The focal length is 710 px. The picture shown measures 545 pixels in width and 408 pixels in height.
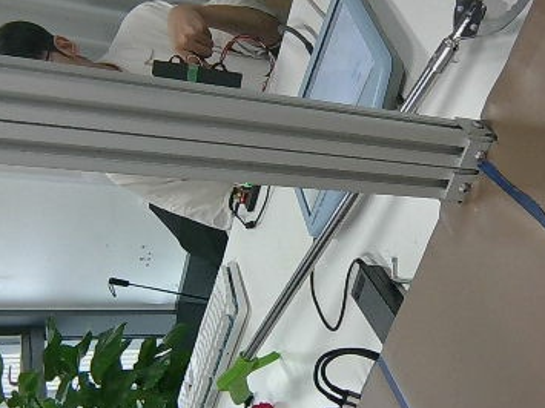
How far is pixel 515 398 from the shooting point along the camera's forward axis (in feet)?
1.702

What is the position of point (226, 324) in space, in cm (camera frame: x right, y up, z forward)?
(-8.3, -22.0, 131.3)

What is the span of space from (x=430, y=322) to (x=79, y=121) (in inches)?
13.80

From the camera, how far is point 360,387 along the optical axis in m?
0.870

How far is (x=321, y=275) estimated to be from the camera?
1.013 metres

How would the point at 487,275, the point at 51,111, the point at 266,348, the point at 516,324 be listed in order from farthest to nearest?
the point at 266,348, the point at 487,275, the point at 516,324, the point at 51,111

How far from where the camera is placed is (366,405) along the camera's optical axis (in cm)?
72.7

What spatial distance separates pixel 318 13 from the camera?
1090 millimetres

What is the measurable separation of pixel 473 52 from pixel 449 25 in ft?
0.195

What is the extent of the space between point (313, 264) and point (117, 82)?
0.525 metres

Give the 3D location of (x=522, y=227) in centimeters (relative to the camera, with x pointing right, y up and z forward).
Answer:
(18.8, -1.8, 52.2)

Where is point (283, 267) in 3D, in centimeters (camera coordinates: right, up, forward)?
(1.7, -10.2, 114.2)

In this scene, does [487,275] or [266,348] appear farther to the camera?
[266,348]

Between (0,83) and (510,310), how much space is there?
1.256ft

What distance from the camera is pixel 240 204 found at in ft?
4.369

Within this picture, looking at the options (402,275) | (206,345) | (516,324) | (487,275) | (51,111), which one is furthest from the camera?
(206,345)

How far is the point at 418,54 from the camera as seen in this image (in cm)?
81.6

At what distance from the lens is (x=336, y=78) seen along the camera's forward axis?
94.5cm

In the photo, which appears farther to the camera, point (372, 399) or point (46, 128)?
point (372, 399)

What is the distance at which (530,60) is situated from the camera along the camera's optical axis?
52.5cm

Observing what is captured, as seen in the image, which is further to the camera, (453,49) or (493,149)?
(453,49)

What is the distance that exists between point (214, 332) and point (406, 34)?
75.3 centimetres

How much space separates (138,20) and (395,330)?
1085 mm
